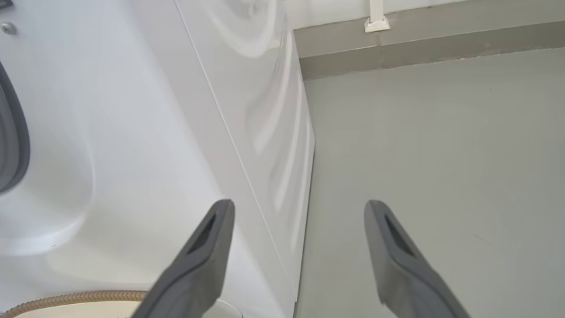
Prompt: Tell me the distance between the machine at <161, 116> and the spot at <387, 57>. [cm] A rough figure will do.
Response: 92 cm

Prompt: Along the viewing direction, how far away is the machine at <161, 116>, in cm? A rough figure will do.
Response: It's 23 cm away.

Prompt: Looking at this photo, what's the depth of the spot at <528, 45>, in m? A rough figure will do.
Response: 0.89 m.

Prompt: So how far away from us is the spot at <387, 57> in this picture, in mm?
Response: Estimated at 1004 mm.

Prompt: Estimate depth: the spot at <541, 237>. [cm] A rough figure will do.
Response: 46 cm or so.

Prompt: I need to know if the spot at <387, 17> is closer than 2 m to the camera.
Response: Yep.

